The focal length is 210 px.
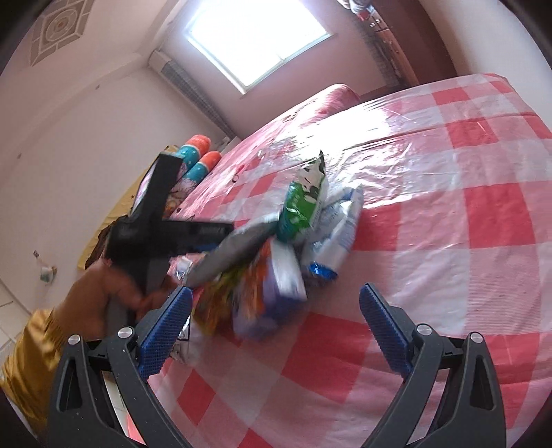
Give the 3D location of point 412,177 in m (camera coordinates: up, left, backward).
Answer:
(0.047, -0.124, -0.164)

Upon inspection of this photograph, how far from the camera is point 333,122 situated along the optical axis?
0.364 meters

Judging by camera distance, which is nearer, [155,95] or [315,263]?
[315,263]

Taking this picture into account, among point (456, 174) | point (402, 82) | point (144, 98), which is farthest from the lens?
point (144, 98)

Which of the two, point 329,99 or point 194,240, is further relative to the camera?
point 329,99

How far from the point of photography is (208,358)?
0.189 meters

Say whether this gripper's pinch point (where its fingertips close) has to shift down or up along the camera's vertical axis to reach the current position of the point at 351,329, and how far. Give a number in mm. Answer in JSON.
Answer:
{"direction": "down", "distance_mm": 31}

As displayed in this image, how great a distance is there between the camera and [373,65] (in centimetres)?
160.0

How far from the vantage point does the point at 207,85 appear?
242.3 centimetres

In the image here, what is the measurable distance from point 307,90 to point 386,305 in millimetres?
2648

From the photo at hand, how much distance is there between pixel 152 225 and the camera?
162 mm

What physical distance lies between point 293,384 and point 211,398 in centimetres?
9.7

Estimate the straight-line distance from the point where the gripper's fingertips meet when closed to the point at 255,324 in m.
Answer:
0.043

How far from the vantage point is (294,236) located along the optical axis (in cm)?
16.3

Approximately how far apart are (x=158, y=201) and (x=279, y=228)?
0.115 metres

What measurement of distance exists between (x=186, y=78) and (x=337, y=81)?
6.822 ft

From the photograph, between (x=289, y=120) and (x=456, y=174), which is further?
(x=289, y=120)

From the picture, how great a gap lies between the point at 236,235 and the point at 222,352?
12.1cm

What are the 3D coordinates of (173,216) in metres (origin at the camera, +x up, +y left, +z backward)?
(0.107, 0.935, -1.731)

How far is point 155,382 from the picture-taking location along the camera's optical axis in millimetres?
215

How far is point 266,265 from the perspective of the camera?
0.154 meters

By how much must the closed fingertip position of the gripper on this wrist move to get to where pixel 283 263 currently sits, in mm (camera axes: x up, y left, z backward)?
(11, -3, -23)

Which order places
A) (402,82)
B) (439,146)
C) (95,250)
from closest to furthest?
1. (439,146)
2. (95,250)
3. (402,82)

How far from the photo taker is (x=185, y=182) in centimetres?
188.9

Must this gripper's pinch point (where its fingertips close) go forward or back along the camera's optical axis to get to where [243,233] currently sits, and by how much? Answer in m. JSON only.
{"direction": "forward", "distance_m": 0.050}

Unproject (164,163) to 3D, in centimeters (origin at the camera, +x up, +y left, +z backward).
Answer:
(6.6, 11.5, -18.6)

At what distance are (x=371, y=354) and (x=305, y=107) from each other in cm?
137.7
